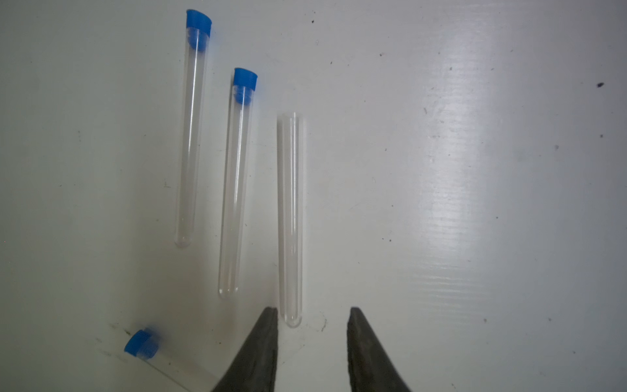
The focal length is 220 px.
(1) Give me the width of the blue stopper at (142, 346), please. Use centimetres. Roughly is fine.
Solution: 2cm
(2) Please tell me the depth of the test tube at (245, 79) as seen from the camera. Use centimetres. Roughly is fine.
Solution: 16cm
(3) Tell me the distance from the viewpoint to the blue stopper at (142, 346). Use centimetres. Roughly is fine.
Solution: 18cm
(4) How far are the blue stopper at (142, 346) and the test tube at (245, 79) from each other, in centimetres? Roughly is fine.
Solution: 21cm
